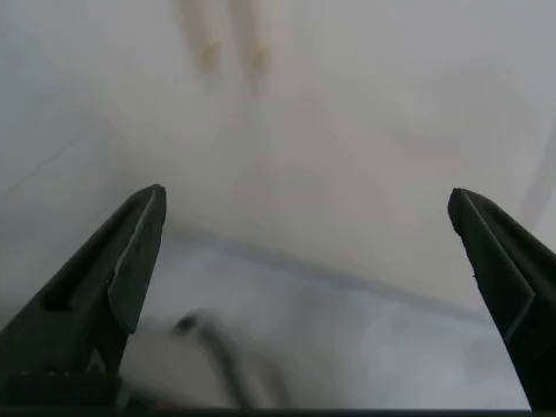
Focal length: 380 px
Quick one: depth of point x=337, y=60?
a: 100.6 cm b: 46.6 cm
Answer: b
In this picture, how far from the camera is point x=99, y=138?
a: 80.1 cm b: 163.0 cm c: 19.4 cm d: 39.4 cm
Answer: a
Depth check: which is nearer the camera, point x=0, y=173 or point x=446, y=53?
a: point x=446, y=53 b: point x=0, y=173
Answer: a
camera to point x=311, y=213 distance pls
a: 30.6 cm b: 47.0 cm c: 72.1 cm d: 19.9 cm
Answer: c
